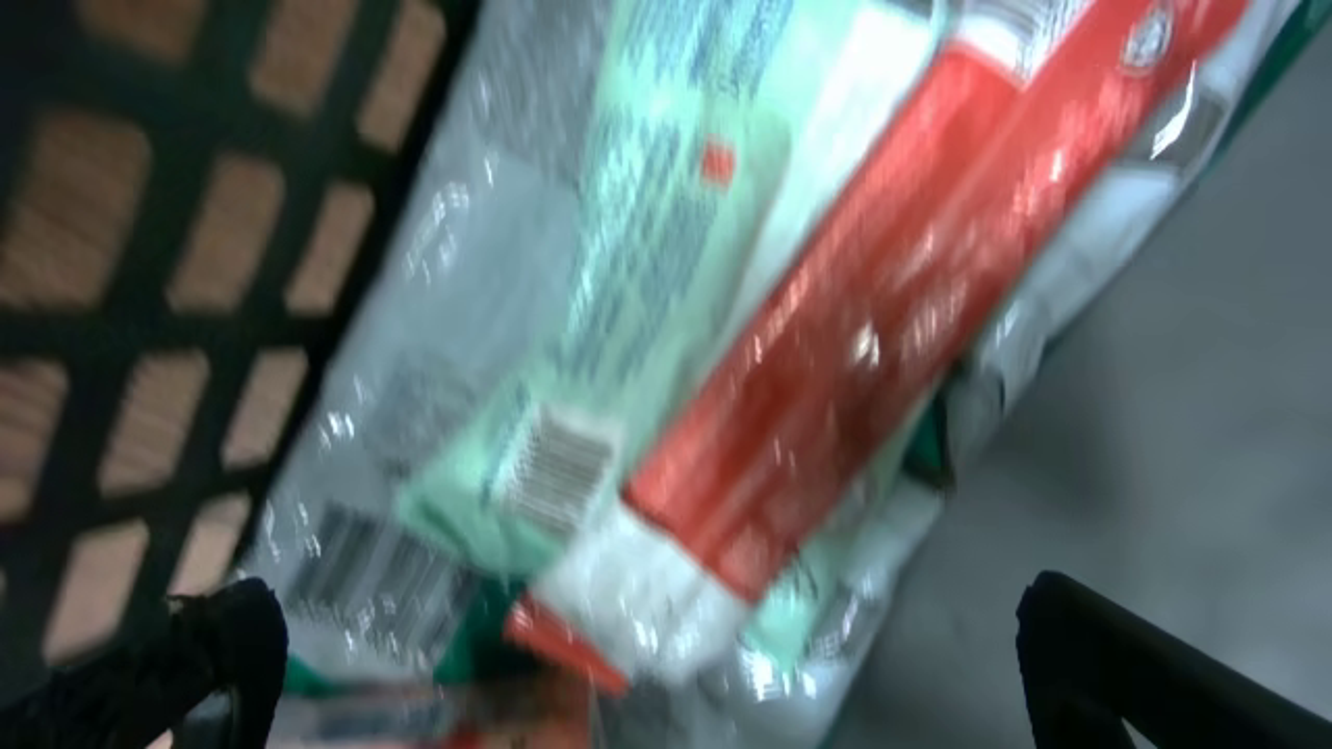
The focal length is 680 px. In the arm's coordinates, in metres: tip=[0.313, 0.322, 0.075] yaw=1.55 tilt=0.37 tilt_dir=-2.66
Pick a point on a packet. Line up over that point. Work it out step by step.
Packet: pixel (1052, 75)
Where the gripper would land: (678, 577)
Gap right in the picture: about 0.051 m
Gap up in the picture: about 0.076 m
Picture right, in the arm's axes = (cos(yaw), sin(yaw)) = (cos(1.55), sin(1.55)) = (0.021, 1.000)
Picture up, in the arm's axes = (-sin(yaw), cos(yaw)) = (-1.000, 0.021)
Move = gap right * picture right + gap up * picture up = 0.051 * (0.021, 1.000) + 0.076 * (-1.000, 0.021) = (-0.075, 0.053) m
New position = tip + move = (0.313, 0.322) + (-0.075, 0.053) = (0.238, 0.375) m
Distance to move = sqrt((-0.075)^2 + 0.053^2) = 0.092 m
Already lined up (within 0.02 m)? 0.092 >= 0.02, so no
